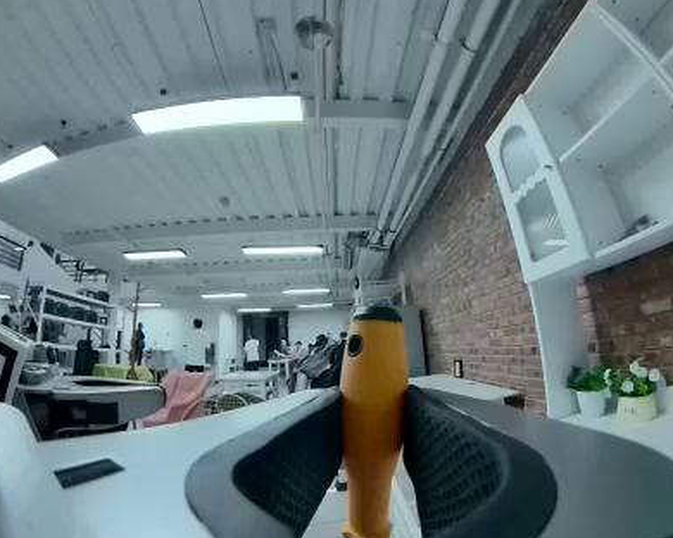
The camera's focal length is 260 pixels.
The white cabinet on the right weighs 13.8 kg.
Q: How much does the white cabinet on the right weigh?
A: 13.8 kg
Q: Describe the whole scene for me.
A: You are in a large indoor space with a white corrugated ceiling, long bright lights and exposed pipes. Your dark gripper fingers are around an orange handle in the foreground, with pale work surfaces, a pink-draped chair and several people farther back. A brick wall with a white cabinet and potted plants is on the right.
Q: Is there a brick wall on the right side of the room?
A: Yes, a brick wall runs along the right side.
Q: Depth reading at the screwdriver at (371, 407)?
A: 0.10 metres.
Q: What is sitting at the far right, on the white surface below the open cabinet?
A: Two small potted plants are sitting there, one of them with white flowers.
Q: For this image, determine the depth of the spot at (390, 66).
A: 1.55 metres.
